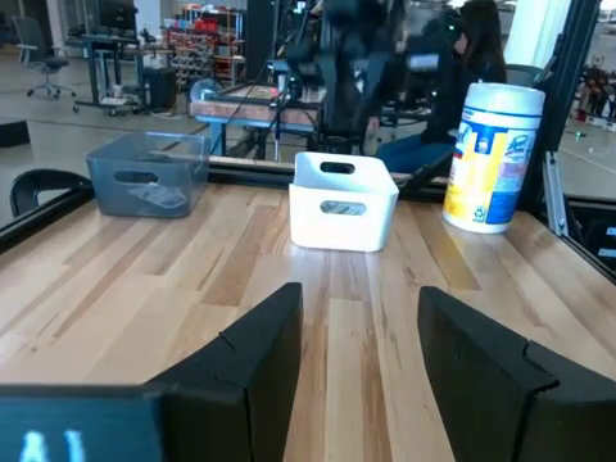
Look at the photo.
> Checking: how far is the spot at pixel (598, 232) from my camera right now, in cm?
74.5 centimeters
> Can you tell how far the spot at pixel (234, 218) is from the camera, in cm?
62.6 centimeters
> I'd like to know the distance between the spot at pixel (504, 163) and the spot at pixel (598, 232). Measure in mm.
323 millimeters
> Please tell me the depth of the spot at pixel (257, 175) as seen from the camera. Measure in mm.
764 millimeters
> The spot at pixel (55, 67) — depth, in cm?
492.0 centimeters
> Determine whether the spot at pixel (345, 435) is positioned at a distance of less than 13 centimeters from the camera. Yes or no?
no
